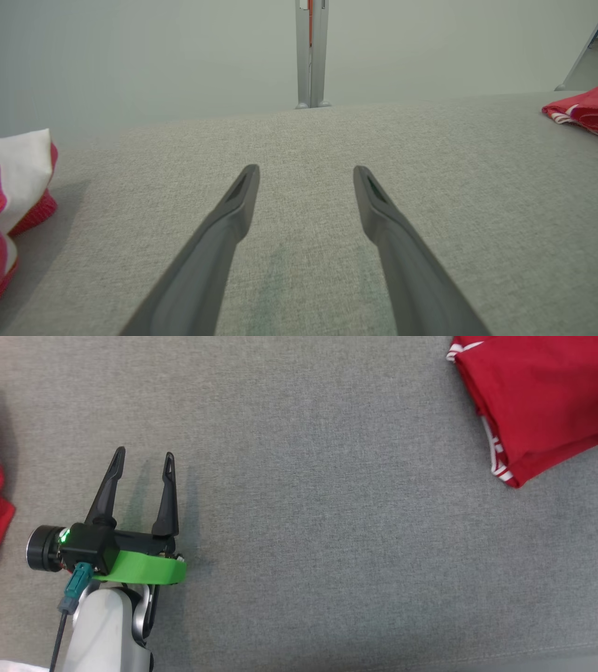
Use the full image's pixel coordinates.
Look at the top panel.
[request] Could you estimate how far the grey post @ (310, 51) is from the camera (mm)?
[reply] 573 millimetres
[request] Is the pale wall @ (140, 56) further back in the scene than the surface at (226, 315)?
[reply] yes
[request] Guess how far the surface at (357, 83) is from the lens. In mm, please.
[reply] 641 millimetres
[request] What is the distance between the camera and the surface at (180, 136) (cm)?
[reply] 26.0 centimetres
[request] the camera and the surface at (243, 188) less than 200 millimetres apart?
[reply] yes
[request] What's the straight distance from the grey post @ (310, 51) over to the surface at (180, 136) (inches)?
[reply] 17.1 inches
